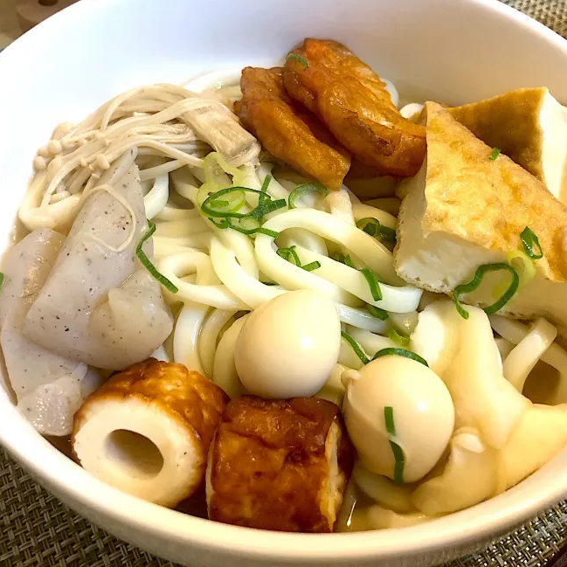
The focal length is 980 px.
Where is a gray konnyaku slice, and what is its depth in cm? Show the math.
Pixel: (103, 281)
Edges: (91, 365), (121, 157)
Span in pixels = √((121 − 91)² + (365 − 157)²) = 210 px
Real span ≈ 5.3 cm
Depth = focal length × real span / span in pixels = 980 × 5.3 / 210 = 24.7 cm
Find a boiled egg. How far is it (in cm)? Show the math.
Pixel: (407, 412)
Edges: (371, 361), (425, 473)
Span in pixels = √((425 − 371)² + (473 − 361)²) = 124 px
Real span ≈ 2.9 cm
Depth = focal length × real span / span in pixels = 980 × 2.9 / 124 = 22.9 cm
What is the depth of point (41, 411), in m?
0.237
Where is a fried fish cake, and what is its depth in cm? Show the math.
Pixel: (280, 464)
Edges: (206, 487), (351, 445)
Span in pixels = √((351 − 206)² + (487 − 445)²) = 151 px
Real span ≈ 3.4 cm
Depth = focal length × real span / span in pixels = 980 × 3.4 / 151 = 22.1 cm
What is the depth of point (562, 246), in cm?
25.3
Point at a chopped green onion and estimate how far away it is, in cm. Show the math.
Pixel: (394, 445)
Edges: (387, 405), (401, 483)
Span in pixels = √((401 − 387)² + (483 − 405)²) = 79 px
Real span ≈ 1.8 cm
Depth = focal length × real span / span in pixels = 980 × 1.8 / 79 = 22.3 cm
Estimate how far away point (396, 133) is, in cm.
27.8
